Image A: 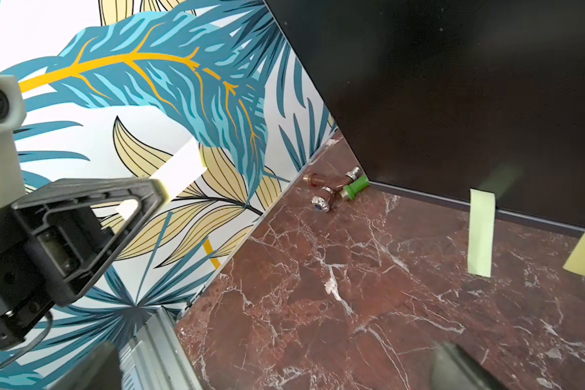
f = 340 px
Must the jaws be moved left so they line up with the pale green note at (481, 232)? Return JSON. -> {"result": false}
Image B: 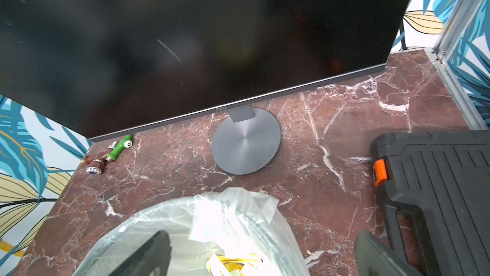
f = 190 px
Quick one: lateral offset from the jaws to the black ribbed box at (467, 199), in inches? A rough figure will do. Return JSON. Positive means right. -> {"right_in": 12}
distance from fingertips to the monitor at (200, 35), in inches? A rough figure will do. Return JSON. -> {"result_in": 10}
